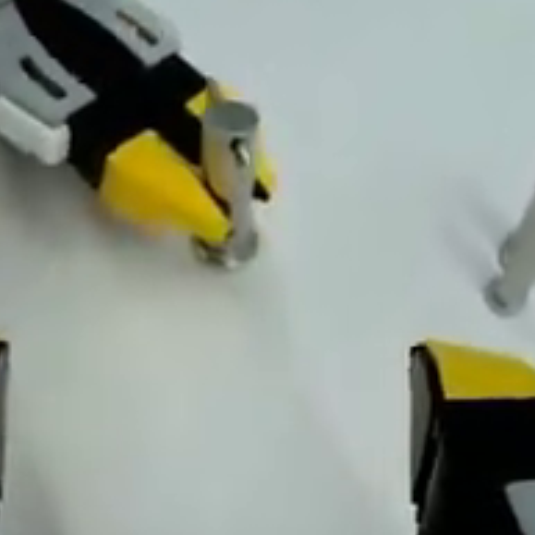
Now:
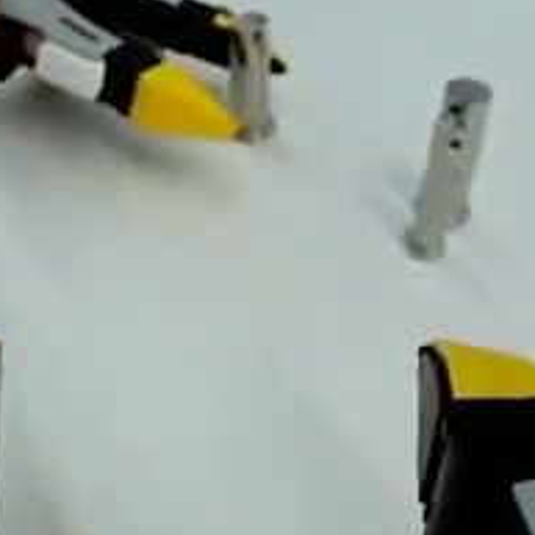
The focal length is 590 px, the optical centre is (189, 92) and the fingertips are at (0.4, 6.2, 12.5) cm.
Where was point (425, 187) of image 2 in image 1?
[516, 238]
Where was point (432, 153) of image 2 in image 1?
[532, 208]
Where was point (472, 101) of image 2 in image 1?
out of view
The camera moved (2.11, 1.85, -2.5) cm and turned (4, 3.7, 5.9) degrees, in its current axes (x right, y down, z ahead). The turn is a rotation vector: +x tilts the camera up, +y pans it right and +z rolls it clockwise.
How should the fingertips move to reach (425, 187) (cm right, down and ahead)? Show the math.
In image 1: (516, 238)
Lens distortion: too large to triangulate
Estimated depth: about 21.3 cm
Right of the camera: about 9.1 cm
Down from the camera: about 3.6 cm
From the fingertips = (right, down, depth) - fingertips = (9.1, 3.6, 21.3) - (0.4, 6.2, 12.5) = (8.7, -2.6, 8.8) cm
Between the fingers? no
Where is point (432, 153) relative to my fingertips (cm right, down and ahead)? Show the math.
In image 1: (532, 208)
Lens distortion: too large to triangulate
Estimated depth: about 21.0 cm
Right of the camera: about 9.2 cm
Down from the camera: about 2.3 cm
From the fingertips = (right, down, depth) - fingertips = (9.2, 2.3, 21.0) - (0.4, 6.2, 12.5) = (8.8, -3.9, 8.5) cm
Between the fingers? no
